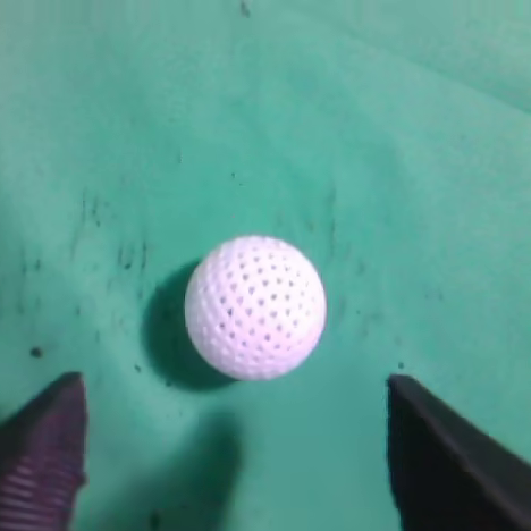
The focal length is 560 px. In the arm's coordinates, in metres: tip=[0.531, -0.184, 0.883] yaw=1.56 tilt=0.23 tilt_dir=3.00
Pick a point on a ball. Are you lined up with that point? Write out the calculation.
Ball: pixel (255, 294)
Spot straight below the gripper: (226, 325)
Offset right in the image ~ 0.008 m
Offset up in the image ~ 0.008 m
Image right, in the arm's axes = (cos(yaw), sin(yaw)) = (cos(1.56), sin(1.56)) = (0.011, 1.000)
Image up, in the arm's axes = (-sin(yaw), cos(yaw)) = (-1.000, 0.011)
Move = offset right * image right + offset up * image up = 0.008 * (0.011, 1.000) + 0.008 * (-1.000, 0.011) = (-0.008, 0.008) m
New position = tip + move = (0.531, -0.184) + (-0.008, 0.008) = (0.523, -0.176) m
Length of the move = sqrt((-0.008)**2 + 0.008**2) = 0.011 m
Lined up (within 0.02 m)? 0.011 < 0.02, so yes
